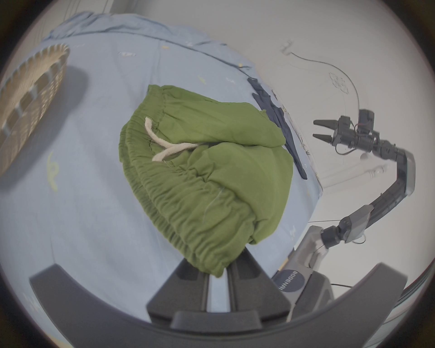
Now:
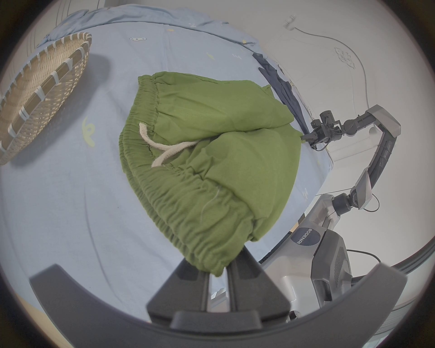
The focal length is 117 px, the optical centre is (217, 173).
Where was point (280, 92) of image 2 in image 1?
[273, 118]
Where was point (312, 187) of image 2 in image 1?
[300, 222]
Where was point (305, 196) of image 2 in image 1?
[291, 235]
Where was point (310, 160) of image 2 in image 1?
[299, 193]
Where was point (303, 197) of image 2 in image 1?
[290, 236]
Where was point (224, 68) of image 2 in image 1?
[215, 93]
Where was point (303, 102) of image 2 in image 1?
[294, 128]
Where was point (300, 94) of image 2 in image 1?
[292, 120]
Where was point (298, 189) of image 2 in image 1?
[285, 228]
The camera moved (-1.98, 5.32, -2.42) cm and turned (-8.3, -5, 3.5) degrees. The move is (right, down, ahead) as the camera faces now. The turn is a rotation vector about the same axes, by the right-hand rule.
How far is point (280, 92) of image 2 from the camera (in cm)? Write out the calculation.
In image 1: (273, 118)
Lens distortion: too large to triangulate
Estimated depth ≈ 47.3 cm
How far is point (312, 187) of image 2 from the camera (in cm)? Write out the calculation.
In image 1: (300, 222)
Lens distortion: too large to triangulate
Estimated depth ≈ 36.9 cm
